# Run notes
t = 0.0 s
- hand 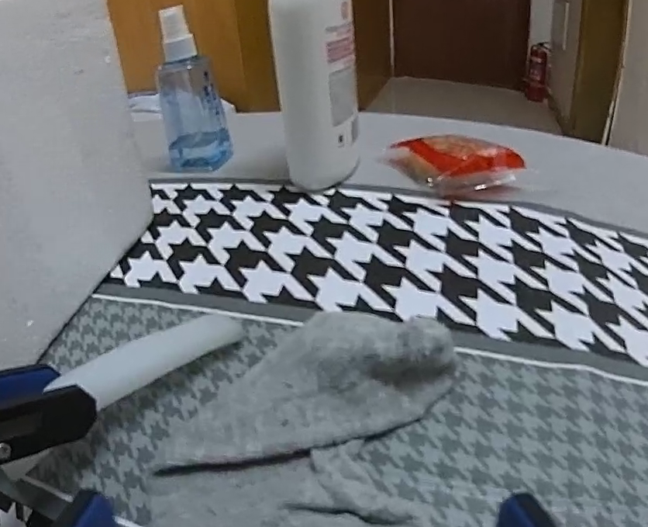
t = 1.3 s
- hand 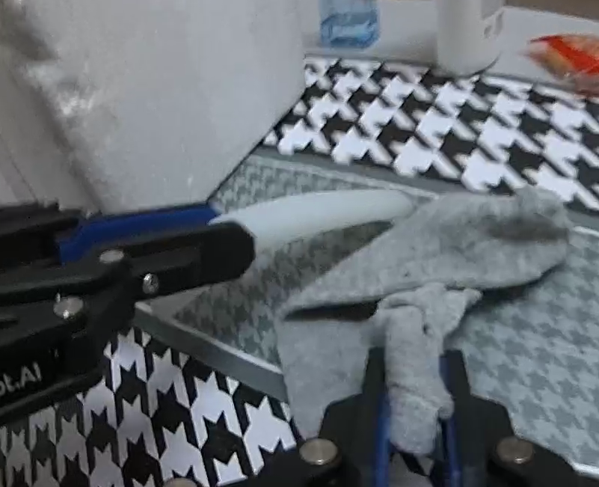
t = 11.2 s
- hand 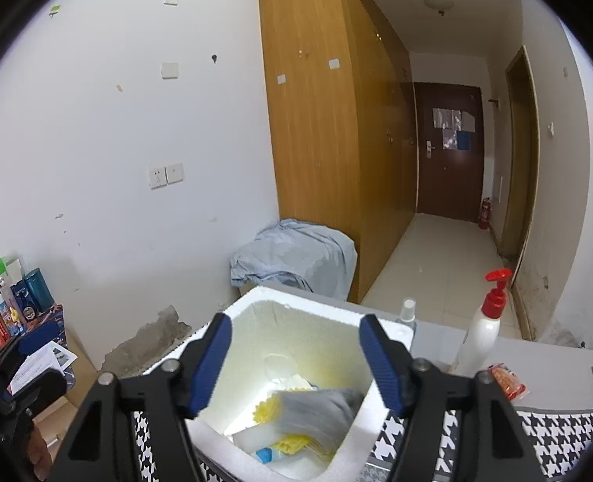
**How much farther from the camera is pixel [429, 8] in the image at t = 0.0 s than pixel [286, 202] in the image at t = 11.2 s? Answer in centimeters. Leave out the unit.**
159

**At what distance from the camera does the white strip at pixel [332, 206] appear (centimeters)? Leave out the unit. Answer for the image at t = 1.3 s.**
17

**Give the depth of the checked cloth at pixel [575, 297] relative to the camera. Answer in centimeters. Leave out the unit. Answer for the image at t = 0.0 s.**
20

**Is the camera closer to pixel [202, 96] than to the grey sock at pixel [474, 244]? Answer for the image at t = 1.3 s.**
no

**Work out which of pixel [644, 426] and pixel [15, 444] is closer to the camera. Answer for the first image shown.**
pixel [15, 444]

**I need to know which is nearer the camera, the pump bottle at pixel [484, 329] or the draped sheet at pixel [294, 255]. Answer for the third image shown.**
pump bottle

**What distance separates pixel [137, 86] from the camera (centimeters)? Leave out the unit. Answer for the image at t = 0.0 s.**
143

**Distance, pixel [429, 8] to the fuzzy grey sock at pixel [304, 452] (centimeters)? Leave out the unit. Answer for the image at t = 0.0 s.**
374

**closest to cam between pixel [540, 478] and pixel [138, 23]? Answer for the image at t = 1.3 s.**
pixel [540, 478]

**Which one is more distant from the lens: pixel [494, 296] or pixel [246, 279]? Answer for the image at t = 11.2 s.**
pixel [246, 279]

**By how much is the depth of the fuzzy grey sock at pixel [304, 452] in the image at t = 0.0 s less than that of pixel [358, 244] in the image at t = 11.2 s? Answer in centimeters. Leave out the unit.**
126

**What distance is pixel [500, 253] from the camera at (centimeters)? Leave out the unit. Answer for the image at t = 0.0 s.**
24

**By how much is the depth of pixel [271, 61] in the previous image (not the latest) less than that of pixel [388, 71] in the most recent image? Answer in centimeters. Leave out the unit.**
133

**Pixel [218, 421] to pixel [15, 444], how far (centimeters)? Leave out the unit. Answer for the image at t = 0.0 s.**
7

